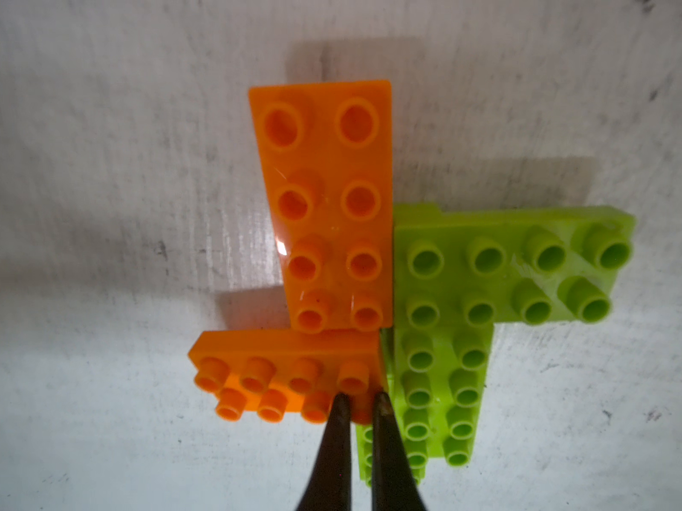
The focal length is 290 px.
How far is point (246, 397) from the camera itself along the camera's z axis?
0.354ft

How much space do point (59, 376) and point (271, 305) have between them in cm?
9.9

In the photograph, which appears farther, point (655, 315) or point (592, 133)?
point (655, 315)

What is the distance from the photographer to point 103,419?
0.140m

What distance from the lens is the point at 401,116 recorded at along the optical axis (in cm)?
8.5

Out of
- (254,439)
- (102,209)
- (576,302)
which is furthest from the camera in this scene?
(254,439)

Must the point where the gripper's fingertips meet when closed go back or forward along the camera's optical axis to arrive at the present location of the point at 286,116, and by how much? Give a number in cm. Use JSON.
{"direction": "back", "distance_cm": 2.9}

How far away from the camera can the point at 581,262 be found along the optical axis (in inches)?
2.93

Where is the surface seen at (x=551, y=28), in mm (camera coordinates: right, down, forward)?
(58, -58, 75)

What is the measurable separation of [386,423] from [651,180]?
11.3cm

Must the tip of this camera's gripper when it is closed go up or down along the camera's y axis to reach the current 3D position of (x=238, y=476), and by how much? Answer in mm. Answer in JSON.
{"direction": "down", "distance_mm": 59}

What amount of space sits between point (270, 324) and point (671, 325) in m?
0.165

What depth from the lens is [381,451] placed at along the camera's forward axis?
72mm

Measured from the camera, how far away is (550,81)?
8.0 centimetres

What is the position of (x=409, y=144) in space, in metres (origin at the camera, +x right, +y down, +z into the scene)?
(0.022, -0.032, 0.088)

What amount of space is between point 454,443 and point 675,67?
132 millimetres

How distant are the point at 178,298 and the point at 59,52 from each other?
7.5 cm

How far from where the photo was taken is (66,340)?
0.122 m

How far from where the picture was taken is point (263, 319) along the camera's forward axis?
11.5 centimetres

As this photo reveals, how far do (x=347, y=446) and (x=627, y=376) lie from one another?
0.135 m

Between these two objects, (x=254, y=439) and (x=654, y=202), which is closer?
(x=654, y=202)

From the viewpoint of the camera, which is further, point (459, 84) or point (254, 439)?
point (254, 439)

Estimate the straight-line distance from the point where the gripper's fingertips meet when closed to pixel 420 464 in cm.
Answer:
3.6

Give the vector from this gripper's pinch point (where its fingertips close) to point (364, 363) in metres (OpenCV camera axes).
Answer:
(0.001, -0.018, -0.005)

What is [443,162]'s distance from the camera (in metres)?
0.090

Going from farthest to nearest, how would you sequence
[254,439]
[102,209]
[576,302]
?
1. [254,439]
2. [102,209]
3. [576,302]

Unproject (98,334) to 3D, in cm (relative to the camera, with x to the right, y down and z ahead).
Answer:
(-9.6, 3.0, 12.0)
